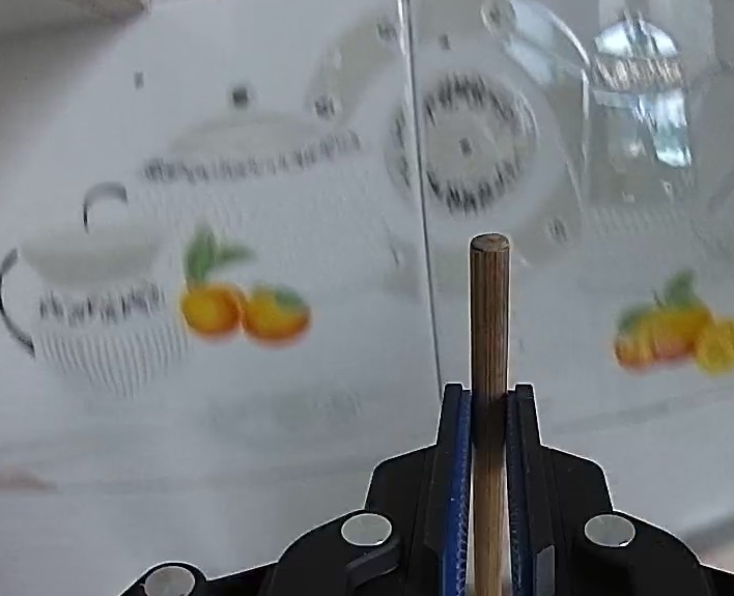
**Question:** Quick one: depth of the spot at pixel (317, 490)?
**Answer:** 346 mm, roughly.

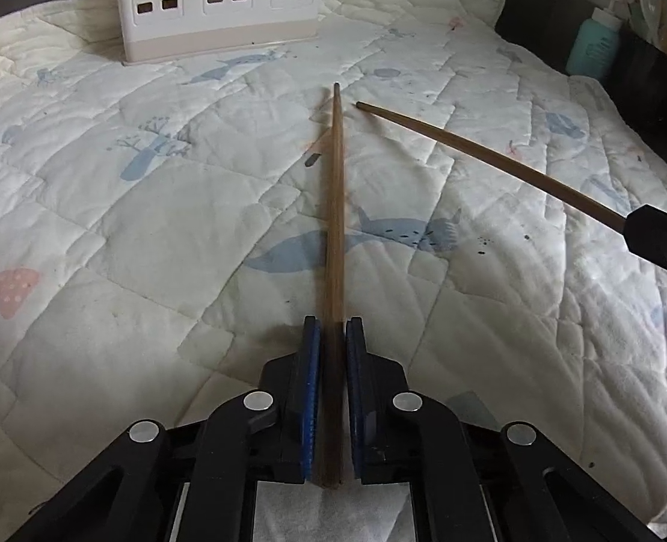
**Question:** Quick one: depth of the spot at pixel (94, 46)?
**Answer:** 274 mm, roughly.

